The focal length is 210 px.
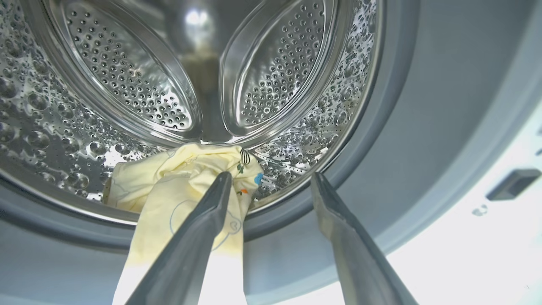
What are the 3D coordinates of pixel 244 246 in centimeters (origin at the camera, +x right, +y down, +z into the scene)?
(-2.2, 9.6, 20.4)

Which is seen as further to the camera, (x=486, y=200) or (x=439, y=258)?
(x=439, y=258)

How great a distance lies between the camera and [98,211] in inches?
7.79

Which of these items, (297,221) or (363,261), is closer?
(363,261)

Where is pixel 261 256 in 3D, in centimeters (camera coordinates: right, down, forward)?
(-0.6, 9.9, 19.0)

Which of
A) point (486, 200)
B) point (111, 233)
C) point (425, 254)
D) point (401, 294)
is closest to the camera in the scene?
point (401, 294)

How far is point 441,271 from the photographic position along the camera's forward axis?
157mm

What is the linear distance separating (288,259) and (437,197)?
123 mm

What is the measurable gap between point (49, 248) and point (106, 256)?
0.041m

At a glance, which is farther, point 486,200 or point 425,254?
point 425,254

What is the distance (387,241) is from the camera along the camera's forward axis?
0.412ft

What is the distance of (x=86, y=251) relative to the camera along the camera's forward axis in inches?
6.69

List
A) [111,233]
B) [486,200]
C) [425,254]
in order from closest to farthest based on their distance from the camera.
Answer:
1. [486,200]
2. [425,254]
3. [111,233]

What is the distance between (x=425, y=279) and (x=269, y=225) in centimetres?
14.2

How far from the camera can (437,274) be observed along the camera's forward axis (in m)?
0.159

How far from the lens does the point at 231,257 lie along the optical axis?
18.9cm

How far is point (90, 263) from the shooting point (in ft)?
0.550

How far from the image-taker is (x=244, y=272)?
18.6 centimetres

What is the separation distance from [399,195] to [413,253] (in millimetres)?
67

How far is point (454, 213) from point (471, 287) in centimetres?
10.0

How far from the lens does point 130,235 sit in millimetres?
201

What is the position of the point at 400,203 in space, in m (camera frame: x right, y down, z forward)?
(0.077, 0.031, 0.117)

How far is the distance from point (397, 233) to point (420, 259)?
0.061 meters
